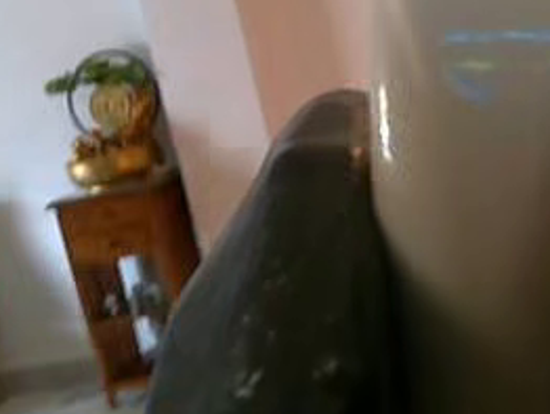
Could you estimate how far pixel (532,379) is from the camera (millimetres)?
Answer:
about 65mm
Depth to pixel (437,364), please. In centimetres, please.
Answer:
about 6.6cm
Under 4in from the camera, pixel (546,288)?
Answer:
yes
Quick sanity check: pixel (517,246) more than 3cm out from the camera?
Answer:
yes
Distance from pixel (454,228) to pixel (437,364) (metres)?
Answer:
about 0.012m
